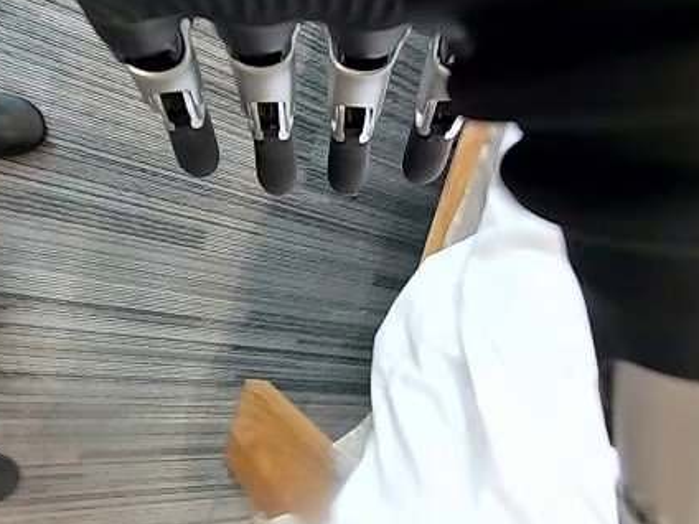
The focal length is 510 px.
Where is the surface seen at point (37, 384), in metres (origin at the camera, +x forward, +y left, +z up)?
(0.586, 0.374, -0.147)

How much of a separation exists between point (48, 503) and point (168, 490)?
16.1cm

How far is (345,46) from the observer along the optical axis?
125 mm

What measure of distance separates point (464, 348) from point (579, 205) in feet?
1.038

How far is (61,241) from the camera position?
551 millimetres

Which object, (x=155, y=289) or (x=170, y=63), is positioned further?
(x=155, y=289)

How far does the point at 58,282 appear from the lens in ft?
1.844

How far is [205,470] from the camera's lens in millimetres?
763

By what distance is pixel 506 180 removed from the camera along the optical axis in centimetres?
7.9

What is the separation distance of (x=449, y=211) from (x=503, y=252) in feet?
0.413

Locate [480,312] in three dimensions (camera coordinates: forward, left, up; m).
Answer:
(0.374, -0.092, -0.036)

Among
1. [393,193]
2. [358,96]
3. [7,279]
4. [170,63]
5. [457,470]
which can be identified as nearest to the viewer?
[170,63]

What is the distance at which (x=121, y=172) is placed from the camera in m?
0.562

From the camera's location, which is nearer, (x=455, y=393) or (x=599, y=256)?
(x=599, y=256)

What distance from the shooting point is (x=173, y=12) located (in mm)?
78

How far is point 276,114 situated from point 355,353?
2.387 feet

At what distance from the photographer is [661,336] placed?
2.65 inches

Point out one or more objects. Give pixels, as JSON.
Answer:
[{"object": "white cover", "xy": [477, 430]}, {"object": "wooden leg", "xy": [286, 453]}]
